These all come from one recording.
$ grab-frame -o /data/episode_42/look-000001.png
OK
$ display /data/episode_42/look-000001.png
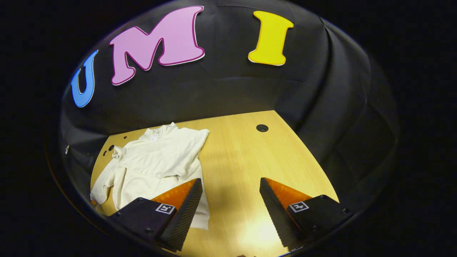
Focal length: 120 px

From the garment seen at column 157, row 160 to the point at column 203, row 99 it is 0.332 meters.
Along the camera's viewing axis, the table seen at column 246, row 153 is 0.403 meters out.
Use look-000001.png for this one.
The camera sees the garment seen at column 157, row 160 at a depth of 0.350 meters.
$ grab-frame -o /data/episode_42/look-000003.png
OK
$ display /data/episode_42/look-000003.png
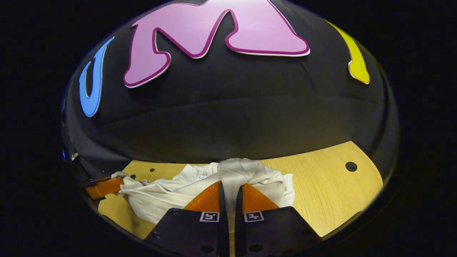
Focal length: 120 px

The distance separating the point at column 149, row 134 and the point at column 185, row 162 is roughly 0.183 meters.
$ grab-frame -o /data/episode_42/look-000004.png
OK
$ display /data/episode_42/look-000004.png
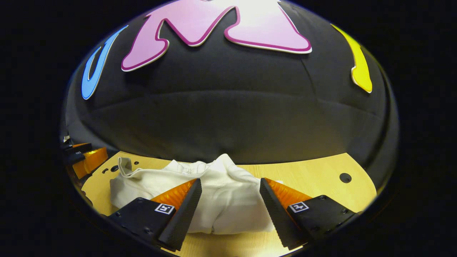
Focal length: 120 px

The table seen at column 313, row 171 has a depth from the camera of 0.262 meters.
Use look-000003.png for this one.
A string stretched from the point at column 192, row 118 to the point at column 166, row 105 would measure 0.064 meters.
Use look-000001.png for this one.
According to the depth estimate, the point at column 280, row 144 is 0.429 meters from the camera.
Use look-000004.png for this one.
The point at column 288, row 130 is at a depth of 0.238 meters.
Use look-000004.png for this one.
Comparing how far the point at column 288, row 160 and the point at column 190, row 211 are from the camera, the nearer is the point at column 190, row 211.
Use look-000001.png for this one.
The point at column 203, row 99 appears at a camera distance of 0.458 meters.
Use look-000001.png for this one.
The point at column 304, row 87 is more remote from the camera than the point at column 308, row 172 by 0.169 meters.
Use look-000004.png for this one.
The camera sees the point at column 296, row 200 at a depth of 0.074 meters.
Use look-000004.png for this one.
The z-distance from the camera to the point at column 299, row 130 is 0.236 meters.
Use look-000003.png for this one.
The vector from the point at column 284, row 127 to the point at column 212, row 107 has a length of 0.175 meters.
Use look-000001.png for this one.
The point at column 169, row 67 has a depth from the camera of 0.291 meters.
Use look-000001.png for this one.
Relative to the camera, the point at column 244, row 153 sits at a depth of 0.403 meters.
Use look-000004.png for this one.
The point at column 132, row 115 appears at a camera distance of 0.221 meters.
